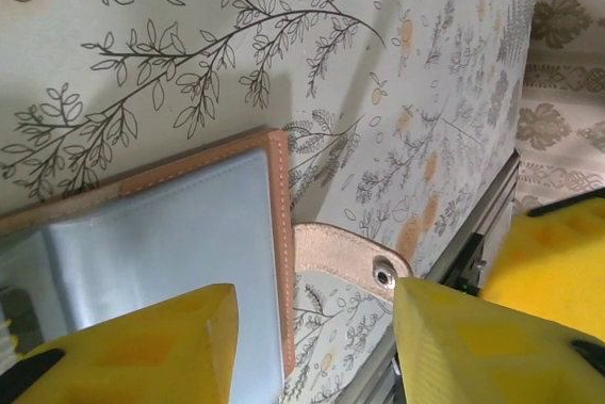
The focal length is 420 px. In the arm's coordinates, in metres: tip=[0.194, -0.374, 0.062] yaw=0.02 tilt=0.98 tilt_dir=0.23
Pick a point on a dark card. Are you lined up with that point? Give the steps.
Dark card: pixel (6, 329)
Where the gripper would land if lowered vertically: (205, 255)
Gap right in the picture ≈ -0.047 m
Gap up in the picture ≈ 0.007 m, ignoring height (the point only appears below the landing spot because of the viewpoint)
Picture right, in the arm's axes = (cos(yaw), sin(yaw)) = (cos(0.02), sin(0.02)) = (1.000, 0.020)
Picture up, in the arm's axes = (-sin(yaw), cos(yaw)) = (-0.020, 1.000)
Move = gap right * picture right + gap up * picture up = -0.047 * (1.000, 0.020) + 0.007 * (-0.020, 1.000) = (-0.047, 0.006) m
Target = tip + move = (0.194, -0.374) + (-0.047, 0.006) = (0.147, -0.368) m
Distance to move = sqrt((-0.047)^2 + 0.006^2) = 0.047 m
Lined up (within 0.02 m)? 0.047 >= 0.02, so no
